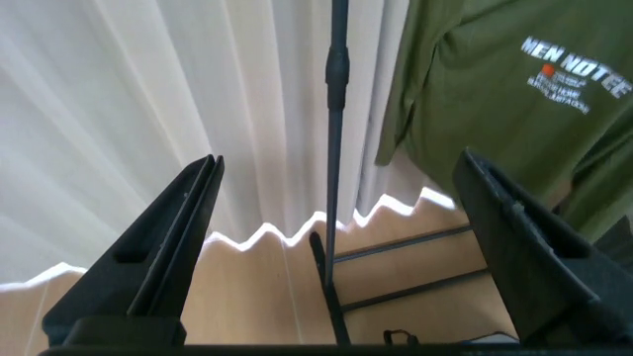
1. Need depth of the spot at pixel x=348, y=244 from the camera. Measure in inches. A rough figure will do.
47
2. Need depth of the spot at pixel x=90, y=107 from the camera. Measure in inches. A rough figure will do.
25
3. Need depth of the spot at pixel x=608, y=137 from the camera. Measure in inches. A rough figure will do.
17
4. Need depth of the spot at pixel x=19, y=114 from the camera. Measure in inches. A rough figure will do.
25
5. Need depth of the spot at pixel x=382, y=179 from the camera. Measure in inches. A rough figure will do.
42
